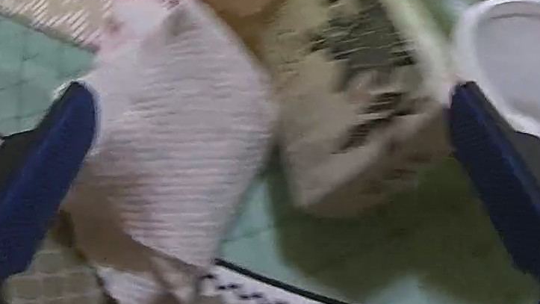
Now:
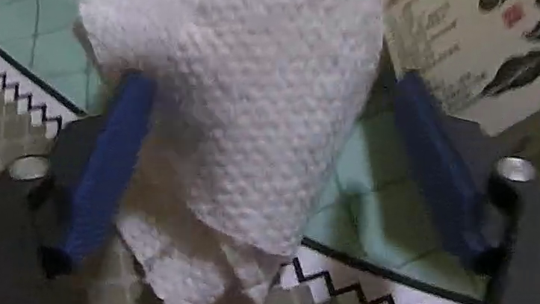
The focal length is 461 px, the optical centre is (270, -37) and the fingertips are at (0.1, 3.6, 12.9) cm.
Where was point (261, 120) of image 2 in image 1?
[176, 172]
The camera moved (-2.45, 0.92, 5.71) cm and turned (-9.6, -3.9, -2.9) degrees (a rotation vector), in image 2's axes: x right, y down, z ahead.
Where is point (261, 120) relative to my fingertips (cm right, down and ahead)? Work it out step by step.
Match in image 1: (176, 172)
Lens distortion: too large to triangulate
Depth by eye ≈ 11.2 cm
Right of the camera ≈ -0.2 cm
Down from the camera ≈ 4.0 cm
From the fingertips = (right, down, depth) - fingertips = (-0.2, 4.0, 11.2) - (0.1, 3.6, 12.9) = (-0.3, 0.4, -1.7) cm
Would closing now pinch that exact spot? yes
